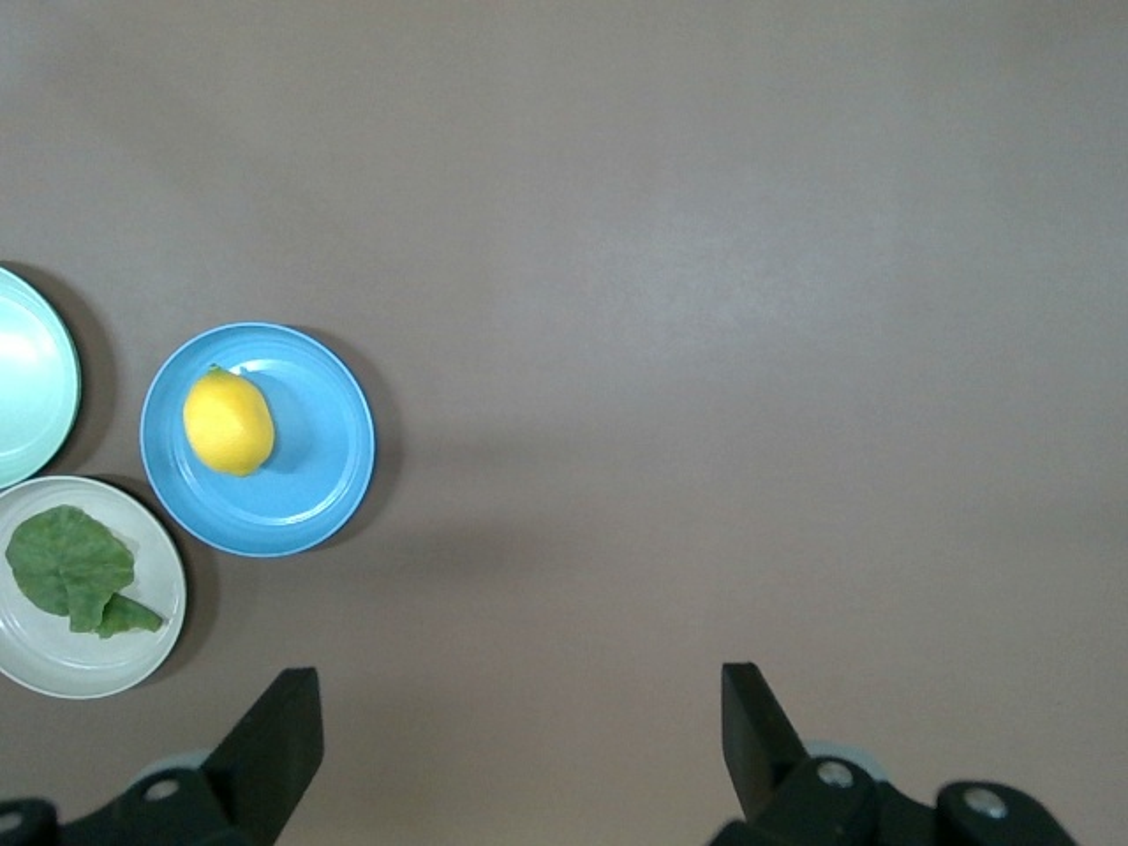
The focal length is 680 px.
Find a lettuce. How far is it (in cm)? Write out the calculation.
Pixel: (71, 568)
Edges: (27, 522), (133, 628)
Size in pixels = sqrt((133 - 27)^2 + (628 - 522)^2) = 150 px
Physical size: about 12.9 cm
Distance = focal length * physical size / size in pixels = 680 * 12.9 / 150 = 58.5 cm
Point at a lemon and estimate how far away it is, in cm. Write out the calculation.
Pixel: (231, 425)
Edges: (192, 387), (265, 459)
Size in pixels = sqrt((265 - 192)^2 + (459 - 387)^2) = 103 px
Physical size: about 7.8 cm
Distance = focal length * physical size / size in pixels = 680 * 7.8 / 103 = 51.5 cm
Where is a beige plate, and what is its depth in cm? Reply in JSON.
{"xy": [94, 670], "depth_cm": 59.7}
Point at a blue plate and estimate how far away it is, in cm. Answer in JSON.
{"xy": [314, 482], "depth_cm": 58.2}
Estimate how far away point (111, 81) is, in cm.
56.1
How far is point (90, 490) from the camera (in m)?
0.580
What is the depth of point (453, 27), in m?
0.550
